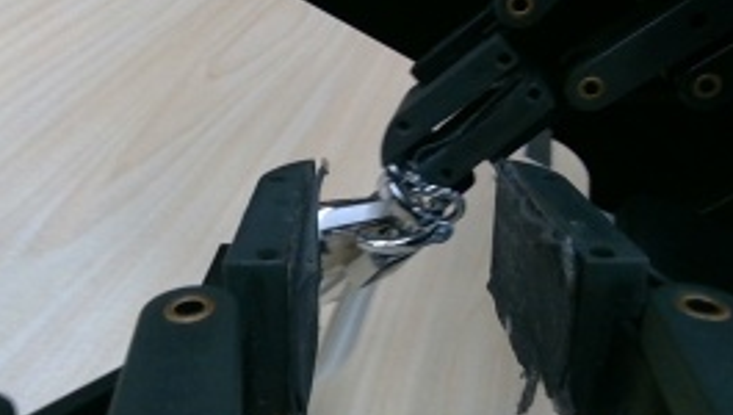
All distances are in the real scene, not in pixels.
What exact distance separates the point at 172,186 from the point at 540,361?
22.8 centimetres

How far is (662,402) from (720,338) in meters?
0.011

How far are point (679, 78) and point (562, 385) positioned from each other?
0.251 ft

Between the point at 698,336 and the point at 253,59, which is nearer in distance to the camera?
the point at 698,336

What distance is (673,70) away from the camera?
0.127 meters

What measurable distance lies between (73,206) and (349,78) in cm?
20.3

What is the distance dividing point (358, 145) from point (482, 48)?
22.6cm

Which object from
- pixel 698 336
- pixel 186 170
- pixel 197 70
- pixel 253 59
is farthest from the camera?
pixel 253 59

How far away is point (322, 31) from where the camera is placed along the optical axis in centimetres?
42.1

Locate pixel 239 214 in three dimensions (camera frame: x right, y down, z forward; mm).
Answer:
(-61, 3, 287)

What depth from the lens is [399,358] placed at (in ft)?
0.903

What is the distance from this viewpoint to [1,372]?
8.01 inches

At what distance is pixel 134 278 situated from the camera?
24.4cm

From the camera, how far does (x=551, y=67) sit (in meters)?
0.137

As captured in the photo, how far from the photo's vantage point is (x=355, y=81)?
0.399 meters

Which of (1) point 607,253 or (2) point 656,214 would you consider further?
(2) point 656,214

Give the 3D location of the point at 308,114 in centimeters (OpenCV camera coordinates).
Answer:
(-3.5, -5.6, 35.6)

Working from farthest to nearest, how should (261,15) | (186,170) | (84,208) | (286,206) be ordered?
1. (261,15)
2. (186,170)
3. (84,208)
4. (286,206)

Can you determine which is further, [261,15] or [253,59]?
[261,15]

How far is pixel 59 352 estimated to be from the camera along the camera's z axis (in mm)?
215

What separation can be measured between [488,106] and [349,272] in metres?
0.057

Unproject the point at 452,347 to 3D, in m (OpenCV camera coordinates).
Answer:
(0.041, 0.066, 0.292)

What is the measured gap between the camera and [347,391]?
10.01 inches
